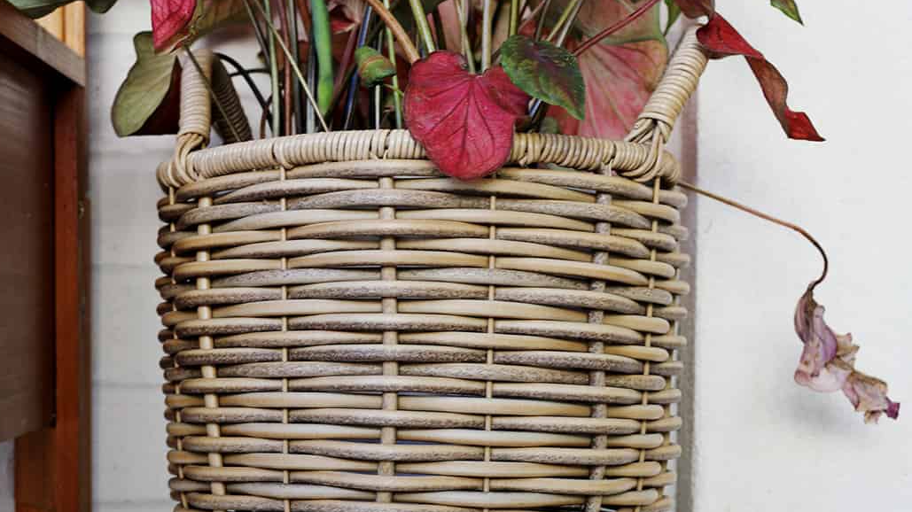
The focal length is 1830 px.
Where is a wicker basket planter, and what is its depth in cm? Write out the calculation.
Pixel: (424, 369)
Endpoints: (169, 422), (680, 316)
Span in pixels = sqrt((680 - 169)^2 + (422 - 316)^2) = 522 px
Actual span ≈ 30.0 cm
Depth = focal length * actual span / span in pixels = 1830 * 30.0 / 522 = 105.2 cm
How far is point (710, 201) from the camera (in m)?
1.387
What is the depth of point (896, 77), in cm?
138.2
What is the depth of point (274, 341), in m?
1.053
